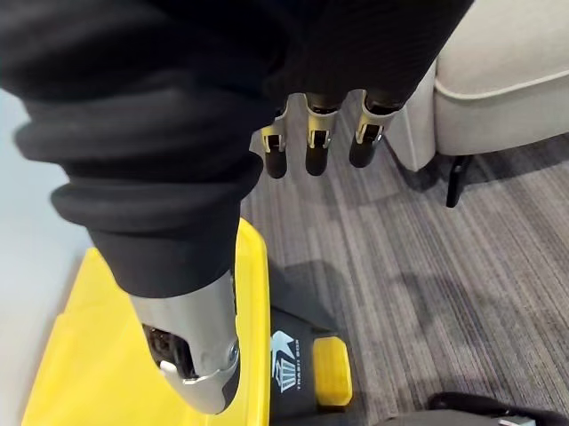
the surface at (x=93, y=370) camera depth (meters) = 0.286
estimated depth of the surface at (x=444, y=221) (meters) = 0.607
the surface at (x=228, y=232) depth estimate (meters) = 0.059
